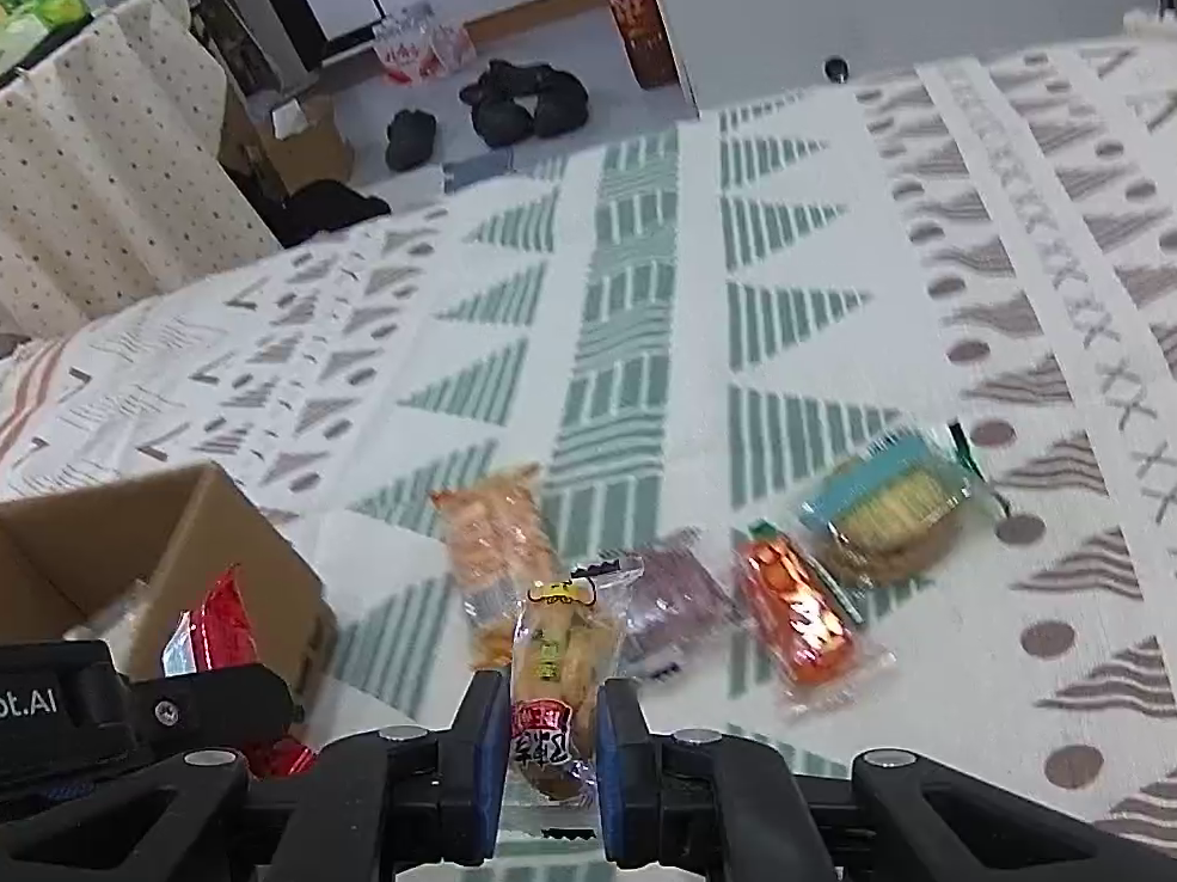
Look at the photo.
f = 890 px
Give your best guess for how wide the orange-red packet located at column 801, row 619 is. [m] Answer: 0.030m.
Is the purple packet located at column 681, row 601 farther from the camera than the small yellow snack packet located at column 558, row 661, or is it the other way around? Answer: The purple packet.
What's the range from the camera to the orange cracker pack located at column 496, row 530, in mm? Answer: 335mm.
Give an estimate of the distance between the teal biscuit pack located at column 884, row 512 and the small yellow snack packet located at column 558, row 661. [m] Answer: 0.183m.
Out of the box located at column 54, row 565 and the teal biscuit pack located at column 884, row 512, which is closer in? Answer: The teal biscuit pack.
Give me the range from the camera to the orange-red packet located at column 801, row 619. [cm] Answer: 26.2cm.
